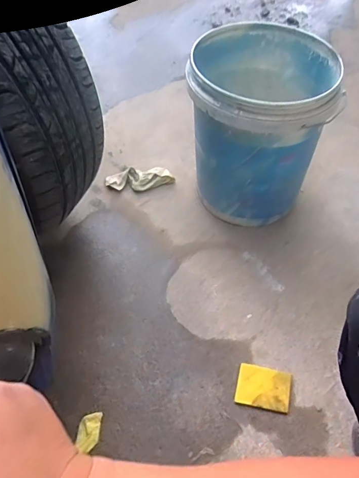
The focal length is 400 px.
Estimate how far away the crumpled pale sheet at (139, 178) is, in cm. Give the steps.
Opposite edges: (105, 179), (175, 179)
Real size: about 18.5 cm
Size in the image = 175 - 105 = 70 px
Depth = focal length * real size / size in the image = 400 * 18.5 / 70 = 105.7 cm
